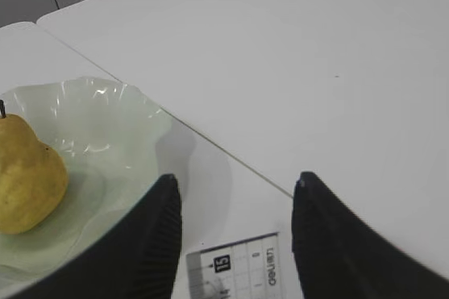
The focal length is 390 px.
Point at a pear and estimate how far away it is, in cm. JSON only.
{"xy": [18, 178], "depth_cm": 29.1}
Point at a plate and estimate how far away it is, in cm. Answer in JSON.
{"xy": [115, 125], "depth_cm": 37.8}
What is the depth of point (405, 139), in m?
0.361
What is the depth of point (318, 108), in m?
0.412
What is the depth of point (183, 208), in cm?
32.2
